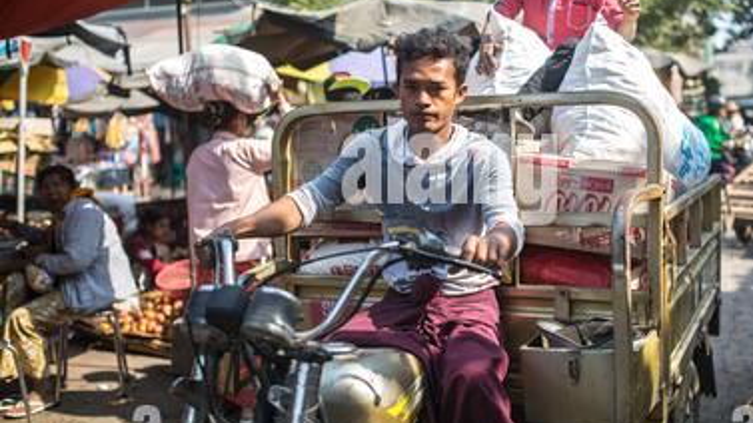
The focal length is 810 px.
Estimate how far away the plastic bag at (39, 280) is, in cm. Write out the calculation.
Edge pixels: (37, 265), (37, 293)
Actual size: about 15.4 cm
Size in the image = 293 - 265 = 28 px
Distance = focal length * actual size / size in the image = 810 * 15.4 / 28 = 445.5 cm
